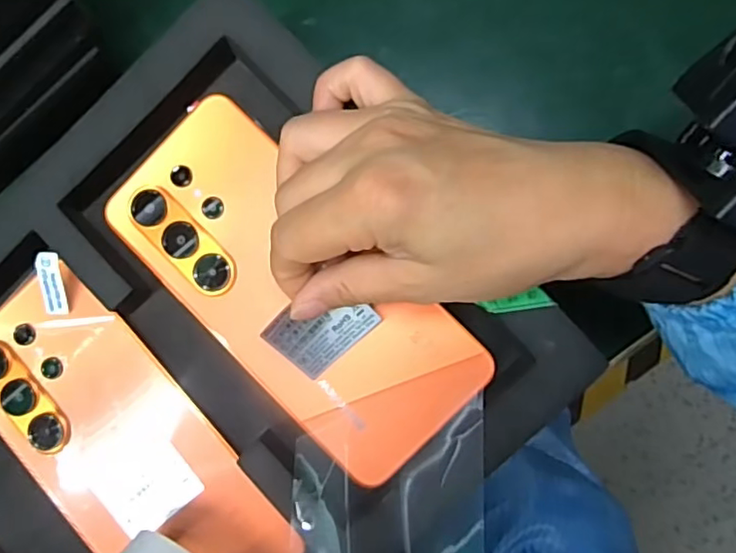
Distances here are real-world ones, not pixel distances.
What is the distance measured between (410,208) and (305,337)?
82 mm

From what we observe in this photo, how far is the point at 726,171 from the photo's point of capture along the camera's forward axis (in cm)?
18.6

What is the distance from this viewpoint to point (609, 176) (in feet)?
0.66

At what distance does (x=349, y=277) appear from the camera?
0.725 feet

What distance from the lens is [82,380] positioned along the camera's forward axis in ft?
0.82

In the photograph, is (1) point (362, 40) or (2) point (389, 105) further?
(1) point (362, 40)

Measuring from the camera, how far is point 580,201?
199mm

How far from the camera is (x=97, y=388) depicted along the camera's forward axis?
0.25 metres

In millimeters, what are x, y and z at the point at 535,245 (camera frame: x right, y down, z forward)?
(52, -9, 197)

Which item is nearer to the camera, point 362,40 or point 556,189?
point 556,189

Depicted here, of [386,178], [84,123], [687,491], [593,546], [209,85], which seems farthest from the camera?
[687,491]

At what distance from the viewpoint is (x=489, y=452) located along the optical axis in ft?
0.76

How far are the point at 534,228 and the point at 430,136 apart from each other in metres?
0.04

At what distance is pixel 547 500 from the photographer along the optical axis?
1.363 feet

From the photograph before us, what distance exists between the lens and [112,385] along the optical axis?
9.87 inches

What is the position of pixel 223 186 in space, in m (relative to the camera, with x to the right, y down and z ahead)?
(-0.063, -0.039, 0.255)

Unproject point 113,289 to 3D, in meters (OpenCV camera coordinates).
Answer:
(-0.107, 0.005, 0.240)

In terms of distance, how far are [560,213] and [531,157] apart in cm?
2.1

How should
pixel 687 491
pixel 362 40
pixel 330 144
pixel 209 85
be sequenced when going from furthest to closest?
pixel 687 491 > pixel 362 40 > pixel 209 85 > pixel 330 144

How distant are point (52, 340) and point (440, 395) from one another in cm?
17.2

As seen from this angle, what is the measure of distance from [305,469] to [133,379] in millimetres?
85

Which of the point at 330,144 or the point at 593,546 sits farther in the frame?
the point at 593,546

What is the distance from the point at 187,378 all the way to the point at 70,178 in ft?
0.33
